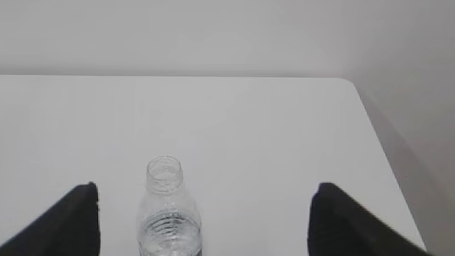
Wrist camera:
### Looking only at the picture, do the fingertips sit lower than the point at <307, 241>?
No

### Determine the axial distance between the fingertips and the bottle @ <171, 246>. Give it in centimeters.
About 18.2 cm

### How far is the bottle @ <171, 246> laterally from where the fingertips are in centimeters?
2.4 cm left

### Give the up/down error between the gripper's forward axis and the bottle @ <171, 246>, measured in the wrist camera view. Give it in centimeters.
18.3 cm down

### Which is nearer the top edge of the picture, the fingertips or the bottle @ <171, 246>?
The fingertips

